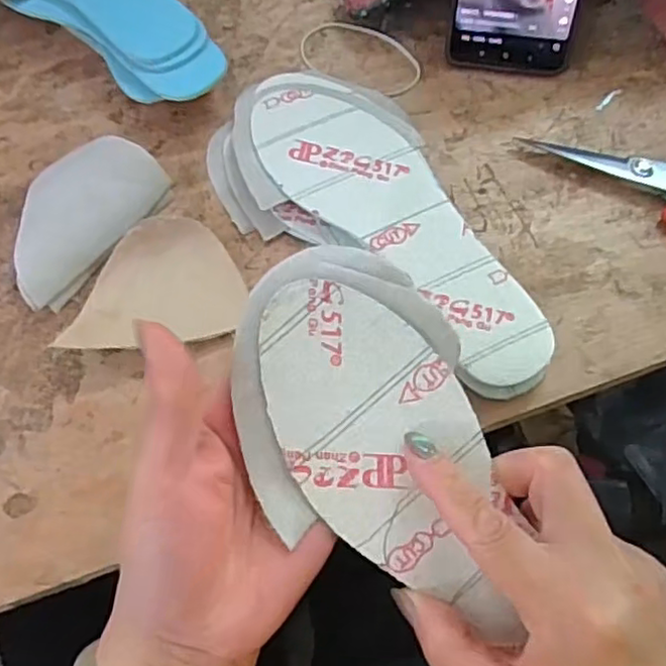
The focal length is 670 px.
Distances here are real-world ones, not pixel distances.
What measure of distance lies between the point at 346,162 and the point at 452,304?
0.355 feet

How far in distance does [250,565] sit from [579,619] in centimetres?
11.8

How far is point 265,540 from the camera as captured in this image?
0.261 metres

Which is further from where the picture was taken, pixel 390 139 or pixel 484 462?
pixel 390 139

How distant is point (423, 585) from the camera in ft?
0.876

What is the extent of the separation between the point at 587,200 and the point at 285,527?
26.4cm

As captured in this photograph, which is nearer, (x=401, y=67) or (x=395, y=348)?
(x=395, y=348)

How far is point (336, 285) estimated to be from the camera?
0.256 metres

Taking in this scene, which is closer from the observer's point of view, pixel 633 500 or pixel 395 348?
pixel 395 348

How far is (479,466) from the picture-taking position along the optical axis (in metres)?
0.267

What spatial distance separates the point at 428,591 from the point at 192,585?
0.093 m

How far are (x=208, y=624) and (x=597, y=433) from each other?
0.911m

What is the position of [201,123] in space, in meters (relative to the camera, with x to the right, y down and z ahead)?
(-0.086, -0.137, 0.437)

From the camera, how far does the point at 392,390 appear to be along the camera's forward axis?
0.861 ft

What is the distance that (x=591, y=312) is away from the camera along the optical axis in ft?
1.182

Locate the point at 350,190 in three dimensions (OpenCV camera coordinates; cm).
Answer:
(1.0, -8.1, 38.0)

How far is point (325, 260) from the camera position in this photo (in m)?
0.258

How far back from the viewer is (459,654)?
0.812 ft

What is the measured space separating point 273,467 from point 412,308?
8.2 centimetres

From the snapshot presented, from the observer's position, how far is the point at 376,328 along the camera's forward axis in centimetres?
26.0

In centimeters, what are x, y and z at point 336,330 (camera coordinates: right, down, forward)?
(0.1, -0.1, 25.8)

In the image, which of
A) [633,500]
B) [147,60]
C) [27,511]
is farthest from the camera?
[633,500]

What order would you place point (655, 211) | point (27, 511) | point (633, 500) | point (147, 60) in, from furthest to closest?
point (633, 500)
point (147, 60)
point (655, 211)
point (27, 511)
